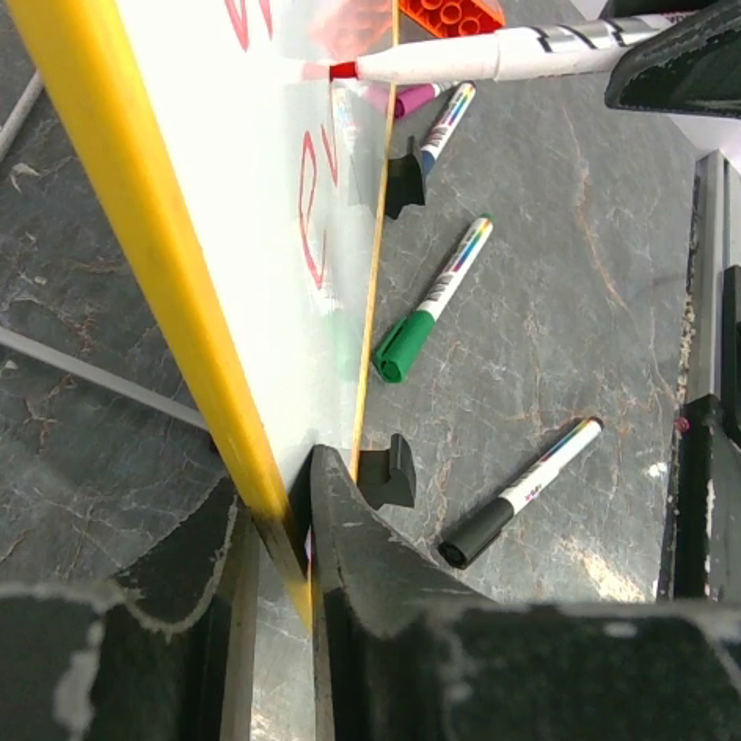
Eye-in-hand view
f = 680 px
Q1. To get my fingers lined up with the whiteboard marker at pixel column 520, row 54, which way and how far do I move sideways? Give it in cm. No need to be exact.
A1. 5 right

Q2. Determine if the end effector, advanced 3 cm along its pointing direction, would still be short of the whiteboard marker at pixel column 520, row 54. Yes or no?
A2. yes

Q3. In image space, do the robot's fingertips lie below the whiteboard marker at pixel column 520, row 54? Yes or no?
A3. yes

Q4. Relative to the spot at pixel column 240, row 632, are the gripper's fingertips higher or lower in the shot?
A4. higher

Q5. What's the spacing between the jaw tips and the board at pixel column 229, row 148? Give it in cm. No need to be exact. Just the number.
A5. 9

